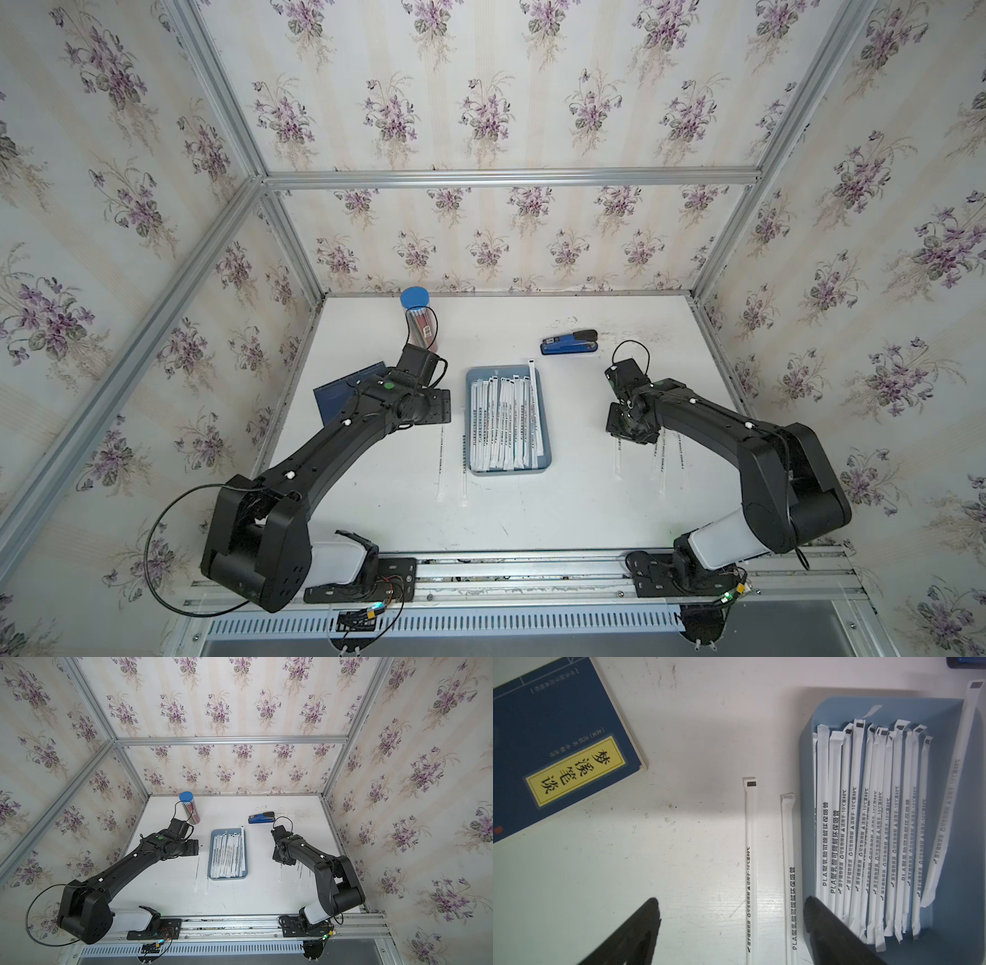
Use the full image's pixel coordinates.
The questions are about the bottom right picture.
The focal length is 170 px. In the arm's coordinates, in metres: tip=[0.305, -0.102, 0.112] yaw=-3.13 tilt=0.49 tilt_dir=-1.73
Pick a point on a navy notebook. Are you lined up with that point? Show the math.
Navy notebook: pixel (559, 745)
Going straight down, the gripper lands at: (728, 857)
Offset right in the picture ≈ -0.170 m
Offset up in the picture ≈ 0.112 m
Picture right, in the arm's axes = (cos(yaw), sin(yaw)) = (cos(-3.13), sin(-3.13)) = (-1.000, -0.012)
Picture up, in the arm's axes = (-sin(yaw), cos(yaw)) = (0.012, -1.000)
Move = offset right × picture right + offset up × picture up = -0.170 × (-1.000, -0.012) + 0.112 × (0.012, -1.000) = (0.171, -0.110) m
Goal = tip + move = (0.305, -0.102) + (0.171, -0.110) = (0.476, -0.212) m
Distance to move = √(0.171² + (-0.110)²) = 0.203 m
Lined up (within 0.02 m)? 0.203 ≥ 0.02, so no
